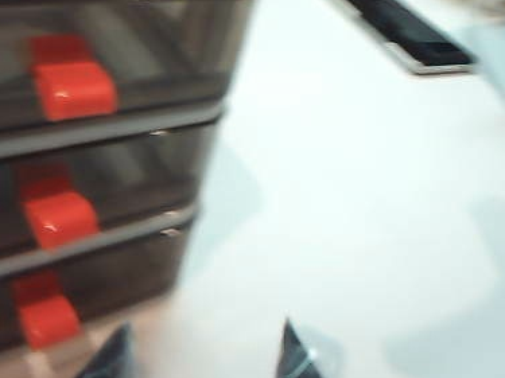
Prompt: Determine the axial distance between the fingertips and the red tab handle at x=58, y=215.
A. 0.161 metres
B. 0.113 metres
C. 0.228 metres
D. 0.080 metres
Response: D. 0.080 metres

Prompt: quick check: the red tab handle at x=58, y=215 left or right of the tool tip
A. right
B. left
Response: B. left

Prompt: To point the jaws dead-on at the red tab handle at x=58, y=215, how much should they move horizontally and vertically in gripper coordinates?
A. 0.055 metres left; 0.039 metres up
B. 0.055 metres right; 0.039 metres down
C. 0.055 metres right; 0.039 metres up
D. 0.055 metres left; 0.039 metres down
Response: D. 0.055 metres left; 0.039 metres down

